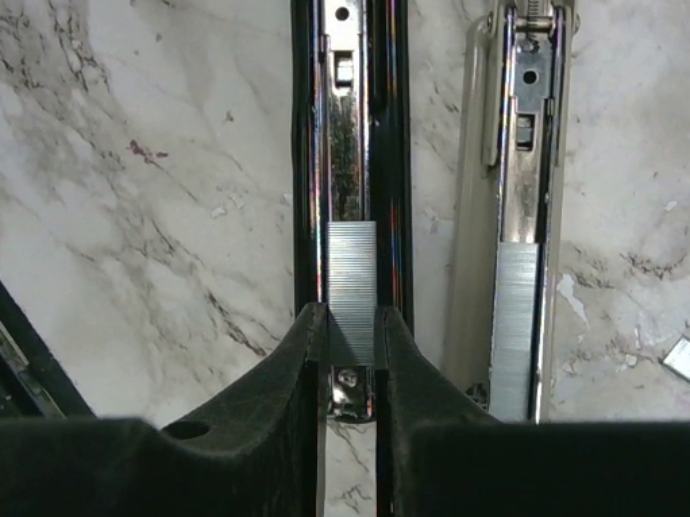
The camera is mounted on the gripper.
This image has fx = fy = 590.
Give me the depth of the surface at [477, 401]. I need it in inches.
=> 7.5 in
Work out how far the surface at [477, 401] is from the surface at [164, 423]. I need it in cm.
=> 11.9 cm
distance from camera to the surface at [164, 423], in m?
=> 0.227 m
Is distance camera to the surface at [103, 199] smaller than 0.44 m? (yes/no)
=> yes
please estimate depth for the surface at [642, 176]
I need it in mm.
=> 189 mm
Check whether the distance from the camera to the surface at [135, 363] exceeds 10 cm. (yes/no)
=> yes
